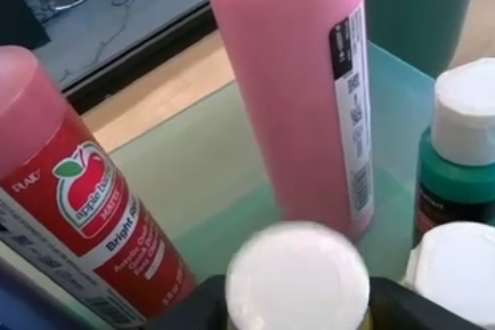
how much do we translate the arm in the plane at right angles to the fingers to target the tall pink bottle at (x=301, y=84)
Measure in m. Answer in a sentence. To line the gripper up with the tall pink bottle at (x=301, y=84), it should move 0.004 m to the right and 0.049 m up.
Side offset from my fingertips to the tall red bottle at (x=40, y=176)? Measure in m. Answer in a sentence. Lining my fingers up with the tall red bottle at (x=40, y=176) takes a sideways move of 0.076 m to the left.
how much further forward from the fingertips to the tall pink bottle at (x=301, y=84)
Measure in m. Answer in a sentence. The tall pink bottle at (x=301, y=84) lies ahead of the gripper tips, along the gripper axis, by 0.052 m.
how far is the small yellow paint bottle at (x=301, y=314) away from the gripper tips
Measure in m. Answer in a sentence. The straight-line distance between the gripper tips and the small yellow paint bottle at (x=301, y=314) is 0.021 m.
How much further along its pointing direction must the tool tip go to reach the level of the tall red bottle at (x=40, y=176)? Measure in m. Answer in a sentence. Only counting the approach direction, the tall red bottle at (x=40, y=176) is forward of the fingertip plane by 0.031 m.
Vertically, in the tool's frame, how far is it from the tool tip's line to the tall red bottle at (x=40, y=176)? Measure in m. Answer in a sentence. In the end effector frame, the vertical misalignment between the approach axis and the tall red bottle at (x=40, y=176) is 0.023 m up.
